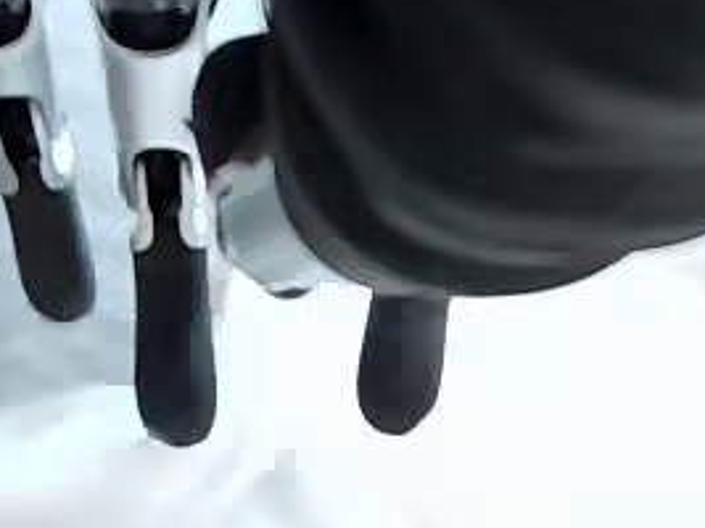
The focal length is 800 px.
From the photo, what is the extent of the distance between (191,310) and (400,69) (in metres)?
0.09

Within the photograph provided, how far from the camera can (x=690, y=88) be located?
0.06 meters

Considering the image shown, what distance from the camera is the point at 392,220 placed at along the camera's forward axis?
0.252 ft

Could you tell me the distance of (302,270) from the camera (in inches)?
4.59

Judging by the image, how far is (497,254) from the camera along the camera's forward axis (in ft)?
0.27

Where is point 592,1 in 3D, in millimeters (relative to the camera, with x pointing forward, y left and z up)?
(57, -16, 18)

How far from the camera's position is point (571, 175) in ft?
0.23

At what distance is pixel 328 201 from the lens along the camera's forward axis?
8.0 centimetres

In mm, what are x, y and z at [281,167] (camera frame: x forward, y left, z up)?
(86, 8, 10)

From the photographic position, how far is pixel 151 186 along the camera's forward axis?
140 mm

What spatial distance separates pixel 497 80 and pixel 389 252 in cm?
2.4

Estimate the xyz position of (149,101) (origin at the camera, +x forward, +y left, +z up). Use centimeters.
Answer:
(13.4, 3.5, 2.8)

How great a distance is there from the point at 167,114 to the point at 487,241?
7.7cm

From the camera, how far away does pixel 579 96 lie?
62 millimetres

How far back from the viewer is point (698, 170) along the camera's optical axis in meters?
0.07
